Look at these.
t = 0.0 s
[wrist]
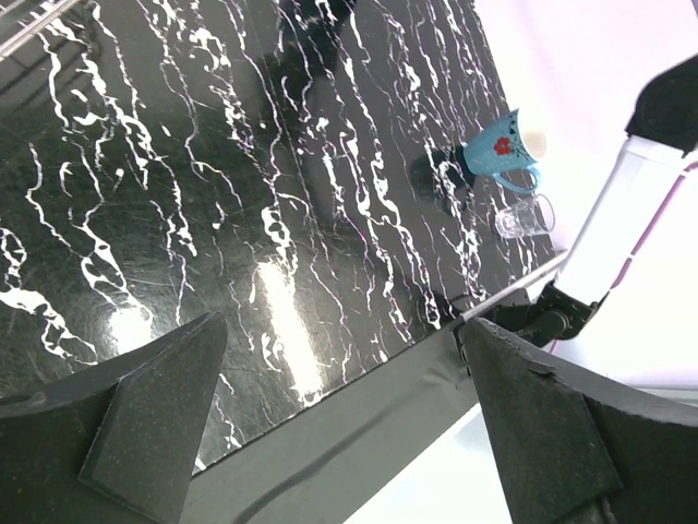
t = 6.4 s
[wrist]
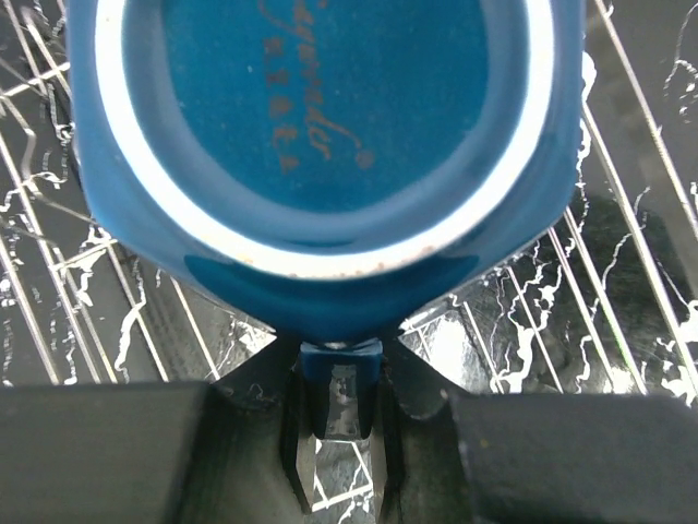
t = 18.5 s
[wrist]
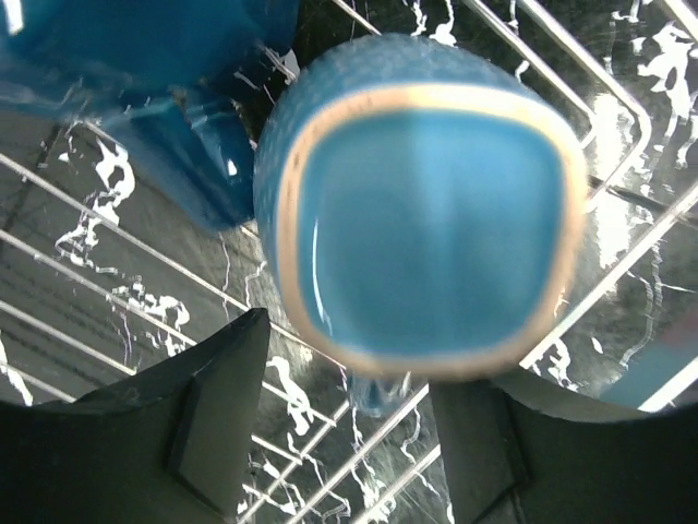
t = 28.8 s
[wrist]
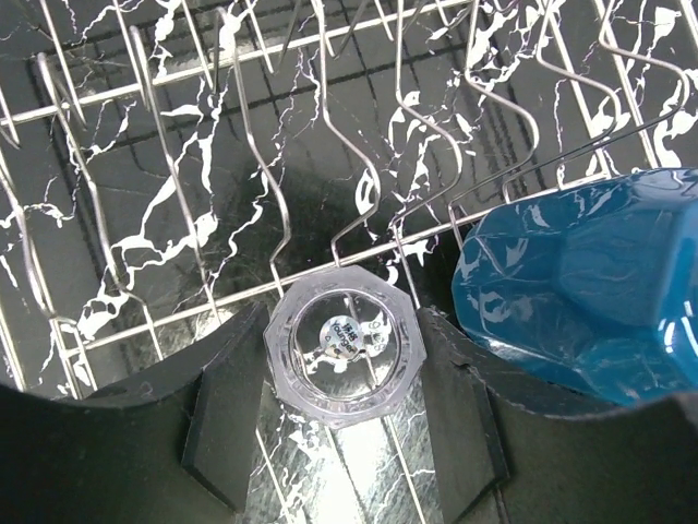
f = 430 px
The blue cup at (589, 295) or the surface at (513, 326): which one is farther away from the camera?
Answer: The surface at (513, 326)
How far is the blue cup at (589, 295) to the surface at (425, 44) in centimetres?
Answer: 18.5 centimetres
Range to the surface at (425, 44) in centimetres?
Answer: 24.2 centimetres
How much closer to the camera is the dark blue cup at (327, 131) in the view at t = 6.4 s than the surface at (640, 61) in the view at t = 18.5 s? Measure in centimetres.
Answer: 10.5 centimetres
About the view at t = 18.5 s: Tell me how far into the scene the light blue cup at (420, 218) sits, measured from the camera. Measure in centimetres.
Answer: 6.2 centimetres
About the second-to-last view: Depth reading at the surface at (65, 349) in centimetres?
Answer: 22.2 centimetres
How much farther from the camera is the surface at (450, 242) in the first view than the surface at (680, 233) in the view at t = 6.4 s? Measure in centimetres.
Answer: 35.8 centimetres
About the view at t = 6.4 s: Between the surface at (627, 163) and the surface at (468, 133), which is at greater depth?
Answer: The surface at (627, 163)
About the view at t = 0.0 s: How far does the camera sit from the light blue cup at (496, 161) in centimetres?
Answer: 62.5 centimetres
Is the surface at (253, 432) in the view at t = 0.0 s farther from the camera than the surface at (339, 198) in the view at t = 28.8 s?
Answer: Yes
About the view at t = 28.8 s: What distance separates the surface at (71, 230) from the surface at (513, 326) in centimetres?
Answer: 21.7 centimetres
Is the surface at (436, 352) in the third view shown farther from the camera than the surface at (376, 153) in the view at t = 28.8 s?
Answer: No
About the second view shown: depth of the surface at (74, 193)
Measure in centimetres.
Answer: 28.4 centimetres
